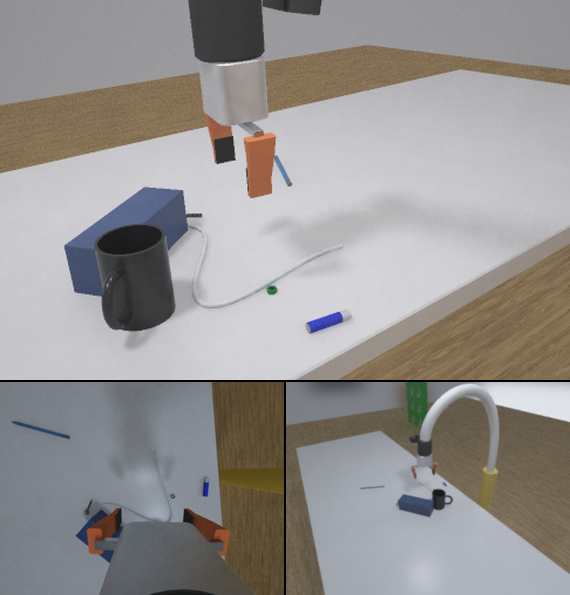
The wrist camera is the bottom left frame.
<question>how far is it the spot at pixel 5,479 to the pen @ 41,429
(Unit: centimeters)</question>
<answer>It comes to 16.9 cm.</answer>
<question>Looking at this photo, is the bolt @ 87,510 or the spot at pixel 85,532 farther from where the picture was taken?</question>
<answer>It's the bolt @ 87,510.</answer>
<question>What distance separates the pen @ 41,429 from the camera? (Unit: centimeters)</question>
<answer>That's 25.0 cm.</answer>
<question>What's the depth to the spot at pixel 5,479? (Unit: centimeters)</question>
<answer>I'd estimate 28.1 cm.</answer>
